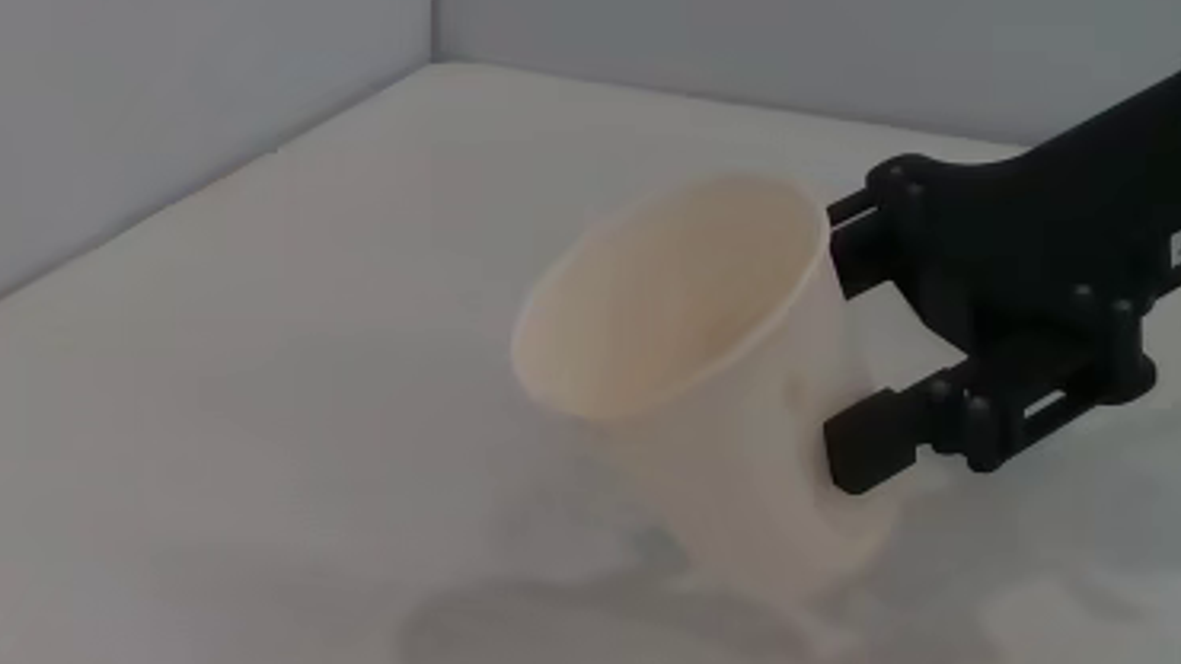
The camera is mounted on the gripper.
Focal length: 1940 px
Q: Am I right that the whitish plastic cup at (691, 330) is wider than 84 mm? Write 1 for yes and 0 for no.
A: 0
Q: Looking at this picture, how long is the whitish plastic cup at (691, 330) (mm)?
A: 98 mm
